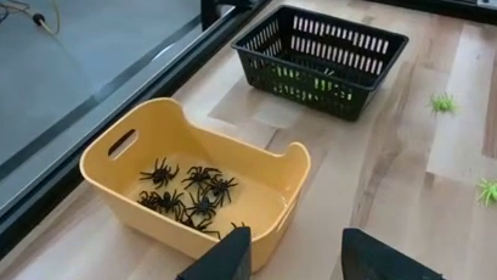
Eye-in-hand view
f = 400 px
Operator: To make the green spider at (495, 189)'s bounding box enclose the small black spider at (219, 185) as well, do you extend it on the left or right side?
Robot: left
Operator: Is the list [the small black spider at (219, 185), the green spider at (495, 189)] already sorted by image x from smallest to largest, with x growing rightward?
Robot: yes
